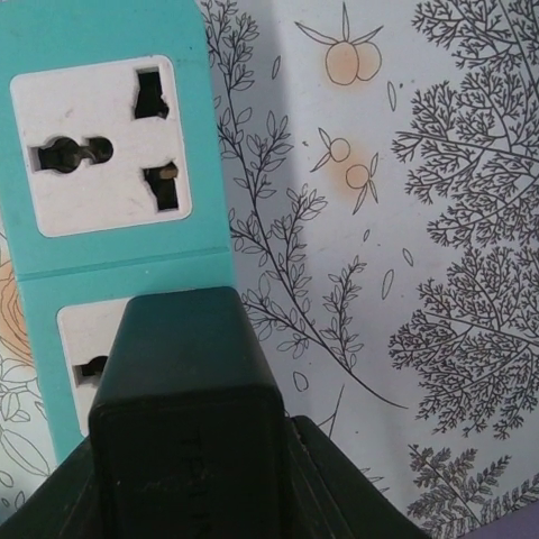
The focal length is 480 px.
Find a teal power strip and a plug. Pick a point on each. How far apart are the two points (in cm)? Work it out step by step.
Teal power strip: at (36, 36), depth ≈ 9.3 cm
Plug: at (96, 101), depth ≈ 9.7 cm
Offset across the image ≈ 1.6 cm
Depth offset = 9.7 - 9.3 = 0.4 cm
Straight-line distance = √(offset across the image² + depth offset²) = √(1.6² + 0.4²) = 1.6 cm
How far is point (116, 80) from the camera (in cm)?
9.7
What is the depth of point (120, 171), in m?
0.101
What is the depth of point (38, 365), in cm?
10.7
